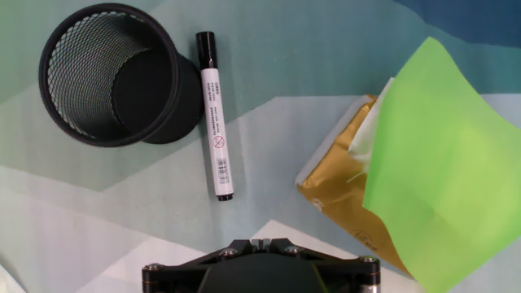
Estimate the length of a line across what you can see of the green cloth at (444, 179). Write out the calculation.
Real size ≈ 13.0 cm
Endpoints: (381, 111), (506, 246)
Apparent size = √((506 - 381)² + (246 - 111)²) = 184 px
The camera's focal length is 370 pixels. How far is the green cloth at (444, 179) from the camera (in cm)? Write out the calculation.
Depth = focal length × real size / apparent size = 370 × 13.0 / 184 = 26.1 cm
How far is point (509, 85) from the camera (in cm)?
31.6
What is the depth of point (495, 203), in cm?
26.1
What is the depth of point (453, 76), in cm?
27.6
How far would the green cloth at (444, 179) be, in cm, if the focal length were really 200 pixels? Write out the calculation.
Depth = focal length × real size / apparent size = 200 × 13.0 / 184 = 14.1 cm
